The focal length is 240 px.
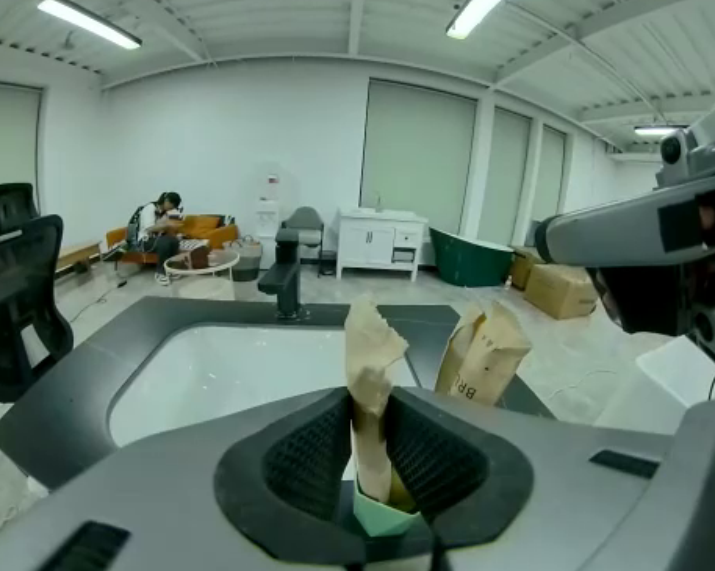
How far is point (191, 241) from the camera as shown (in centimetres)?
263.9

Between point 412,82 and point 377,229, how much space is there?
2.206 metres

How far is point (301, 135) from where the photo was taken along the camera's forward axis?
2809 mm

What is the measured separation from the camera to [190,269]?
1.766 metres

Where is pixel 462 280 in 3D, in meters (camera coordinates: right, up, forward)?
(1.431, 0.057, 3.070)

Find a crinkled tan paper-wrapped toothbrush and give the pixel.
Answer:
[370, 352]

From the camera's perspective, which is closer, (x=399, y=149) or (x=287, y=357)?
(x=287, y=357)

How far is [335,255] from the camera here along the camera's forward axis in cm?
324.3

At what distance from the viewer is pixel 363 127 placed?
9.341ft

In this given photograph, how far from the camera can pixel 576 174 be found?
3.145 meters

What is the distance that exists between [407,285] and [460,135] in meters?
2.426

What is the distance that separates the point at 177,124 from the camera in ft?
8.292

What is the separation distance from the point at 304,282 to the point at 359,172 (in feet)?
5.481

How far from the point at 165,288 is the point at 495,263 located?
427.1cm

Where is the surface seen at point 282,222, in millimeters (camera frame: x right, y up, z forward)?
(-975, 805, 2941)

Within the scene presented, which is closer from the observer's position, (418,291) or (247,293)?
(247,293)

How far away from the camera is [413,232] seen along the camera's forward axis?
9.714 ft

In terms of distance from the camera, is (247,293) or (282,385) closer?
(282,385)
